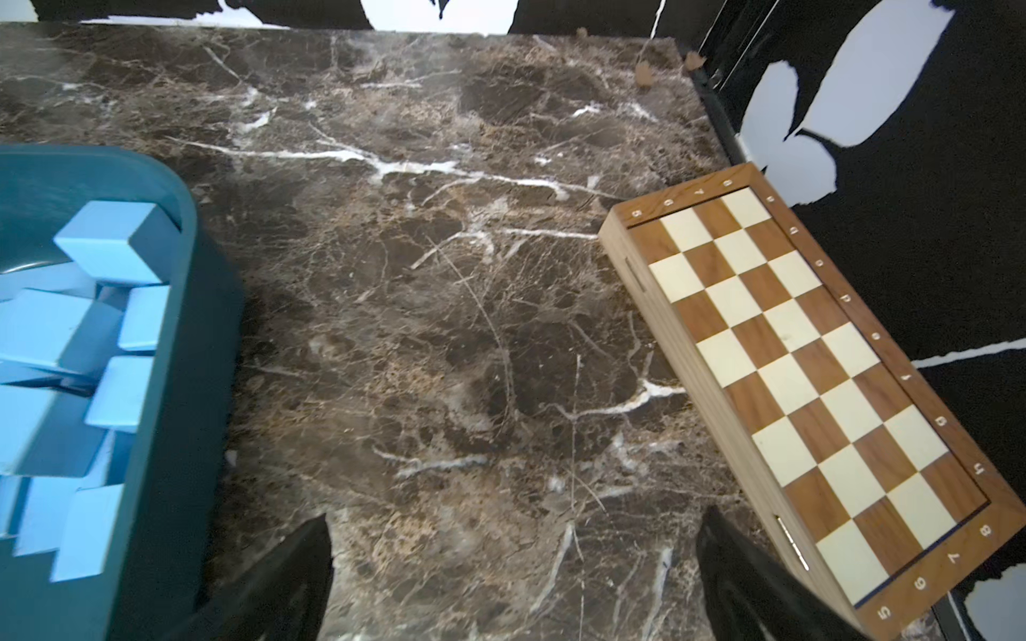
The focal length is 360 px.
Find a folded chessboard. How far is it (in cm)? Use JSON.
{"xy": [806, 389], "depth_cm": 20.2}
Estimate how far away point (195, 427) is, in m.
0.15
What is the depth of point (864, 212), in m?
0.29
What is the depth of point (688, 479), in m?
0.21
